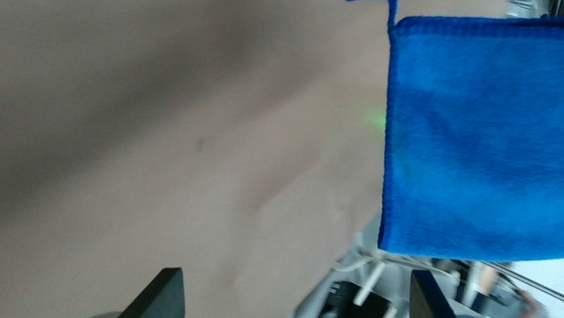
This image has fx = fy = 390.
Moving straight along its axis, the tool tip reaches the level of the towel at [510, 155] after 7.7 centimeters.
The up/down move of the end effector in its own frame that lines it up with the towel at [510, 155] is 5.1 centimeters up.
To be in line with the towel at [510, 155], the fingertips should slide 12.7 centimeters right.
